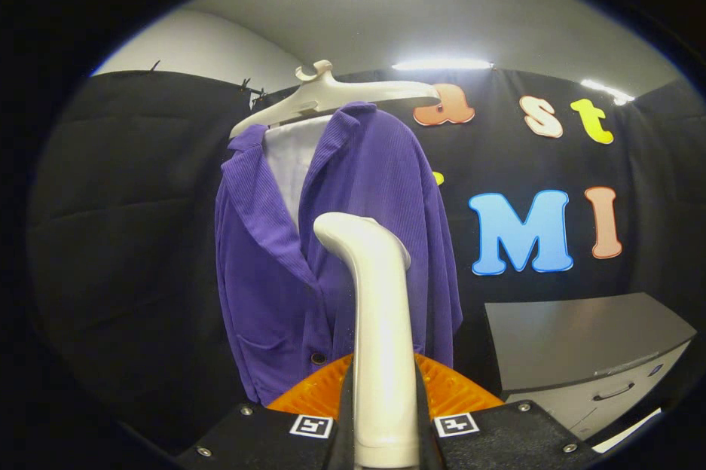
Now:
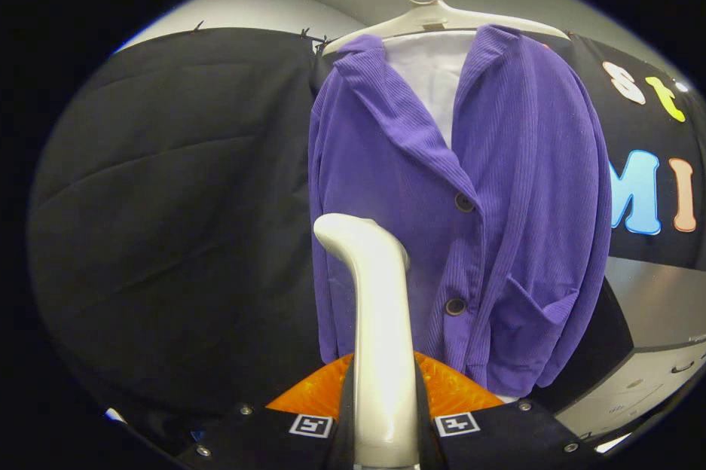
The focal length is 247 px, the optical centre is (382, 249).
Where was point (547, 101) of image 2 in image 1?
[377, 189]
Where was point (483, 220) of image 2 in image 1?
[320, 300]
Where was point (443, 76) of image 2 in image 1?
[301, 171]
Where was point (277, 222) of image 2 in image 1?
[210, 279]
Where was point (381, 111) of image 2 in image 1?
[248, 213]
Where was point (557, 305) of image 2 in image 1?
hidden
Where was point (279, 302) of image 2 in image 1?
[217, 352]
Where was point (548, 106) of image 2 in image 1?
[378, 194]
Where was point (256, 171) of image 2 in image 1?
[191, 232]
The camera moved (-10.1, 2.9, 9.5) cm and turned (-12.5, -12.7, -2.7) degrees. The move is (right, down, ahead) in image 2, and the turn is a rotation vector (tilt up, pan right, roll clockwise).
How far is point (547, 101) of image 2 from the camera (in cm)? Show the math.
Same point in image 1: (377, 189)
Lens distortion: too large to triangulate
Estimated depth: about 15.4 cm
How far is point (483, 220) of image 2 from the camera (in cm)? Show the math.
Same point in image 1: (320, 300)
Lens distortion: too large to triangulate
Estimated depth: about 20.3 cm
